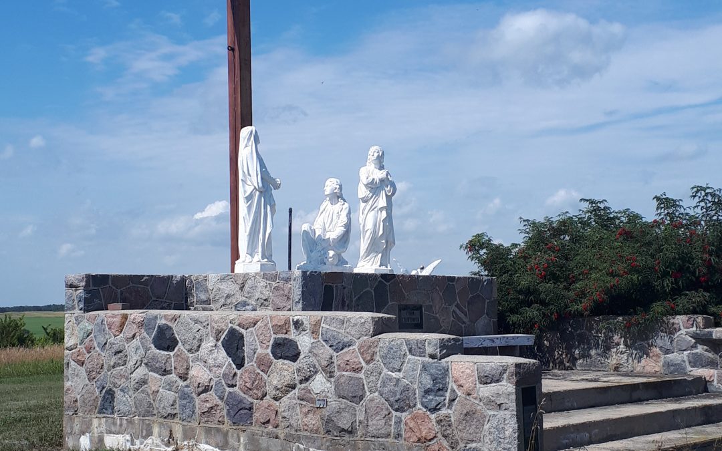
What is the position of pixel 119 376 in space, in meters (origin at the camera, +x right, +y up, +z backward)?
(-2.78, -1.74, -9.80)

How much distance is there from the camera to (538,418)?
6.92 meters

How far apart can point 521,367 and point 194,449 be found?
390cm

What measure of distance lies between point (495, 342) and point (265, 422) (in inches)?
184

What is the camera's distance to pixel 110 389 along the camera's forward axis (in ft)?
32.4

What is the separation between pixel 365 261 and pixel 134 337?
434 cm

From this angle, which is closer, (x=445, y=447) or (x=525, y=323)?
(x=445, y=447)

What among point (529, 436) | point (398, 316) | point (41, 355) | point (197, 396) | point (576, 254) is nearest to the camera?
point (529, 436)

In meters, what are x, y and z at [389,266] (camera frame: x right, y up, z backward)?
(0.44, -0.64, -13.28)

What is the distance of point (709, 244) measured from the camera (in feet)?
42.0

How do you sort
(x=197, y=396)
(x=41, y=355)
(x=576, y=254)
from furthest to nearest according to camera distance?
(x=41, y=355), (x=576, y=254), (x=197, y=396)

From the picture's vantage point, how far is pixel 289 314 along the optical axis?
27.7 ft

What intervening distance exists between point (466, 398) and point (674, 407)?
158 inches

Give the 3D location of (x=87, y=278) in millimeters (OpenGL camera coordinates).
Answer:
(-3358, -658, -10484)

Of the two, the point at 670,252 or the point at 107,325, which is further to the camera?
the point at 670,252

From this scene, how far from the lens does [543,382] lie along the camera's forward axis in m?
10.7

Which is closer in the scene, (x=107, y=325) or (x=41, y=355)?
(x=107, y=325)

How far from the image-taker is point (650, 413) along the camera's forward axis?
9375 mm

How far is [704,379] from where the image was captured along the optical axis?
11.8m

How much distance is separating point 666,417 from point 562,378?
1910 mm

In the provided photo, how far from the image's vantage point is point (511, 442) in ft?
22.1

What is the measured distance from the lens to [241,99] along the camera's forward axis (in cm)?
1347

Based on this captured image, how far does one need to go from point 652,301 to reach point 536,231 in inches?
107
